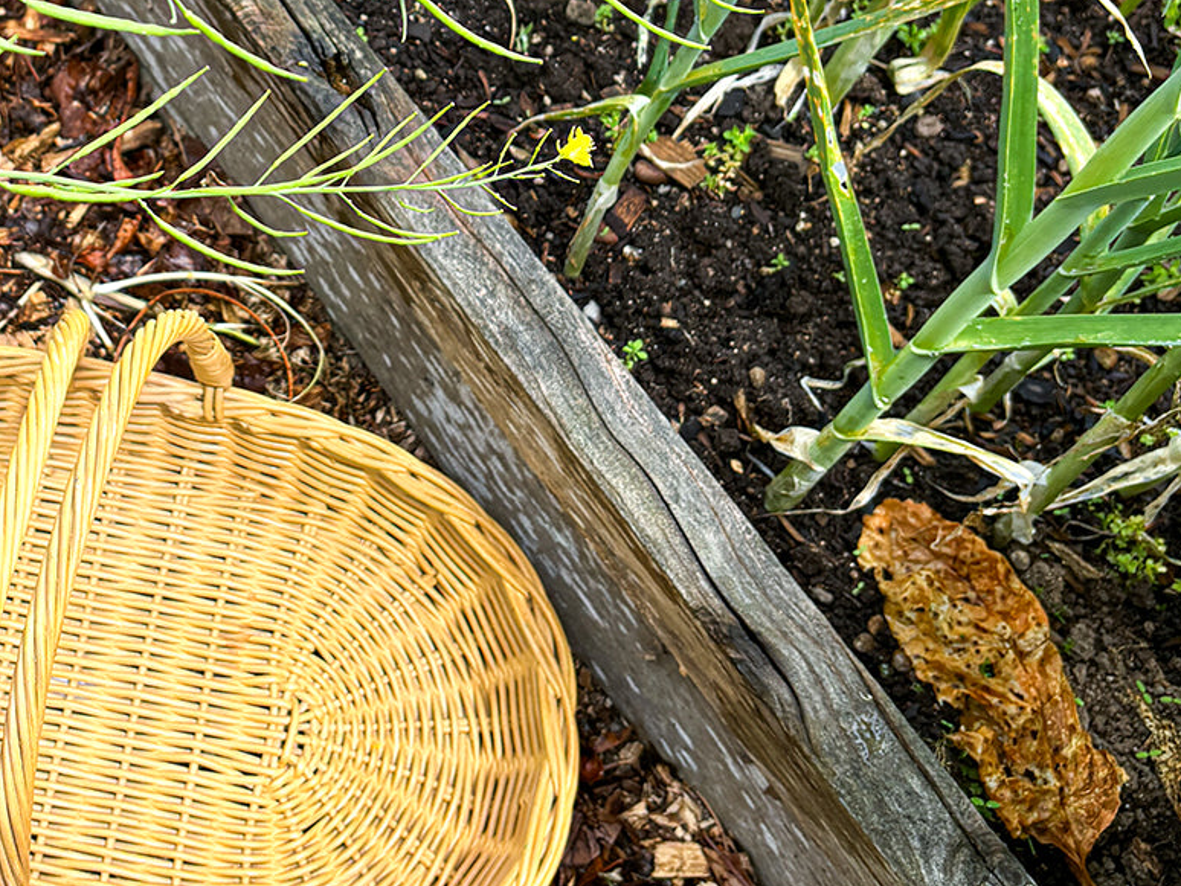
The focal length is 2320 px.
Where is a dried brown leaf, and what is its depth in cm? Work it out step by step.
Location: (994, 674)
Endpoints: (891, 502), (1093, 845)
Size in the image = √((1093 − 891)² + (845 − 502)²) = 398 px
Real size ≈ 16.4 cm
Distance from the camera = focal length × real size / size in the image = 2320 × 16.4 / 398 = 95.6 cm
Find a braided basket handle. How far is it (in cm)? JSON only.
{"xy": [28, 677], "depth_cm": 85.7}
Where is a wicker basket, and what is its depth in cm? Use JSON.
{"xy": [61, 699], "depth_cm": 104.3}
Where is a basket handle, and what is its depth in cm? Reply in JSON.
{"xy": [37, 668], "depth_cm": 85.9}
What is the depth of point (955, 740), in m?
0.958
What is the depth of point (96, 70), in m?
1.174
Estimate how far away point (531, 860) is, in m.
0.945
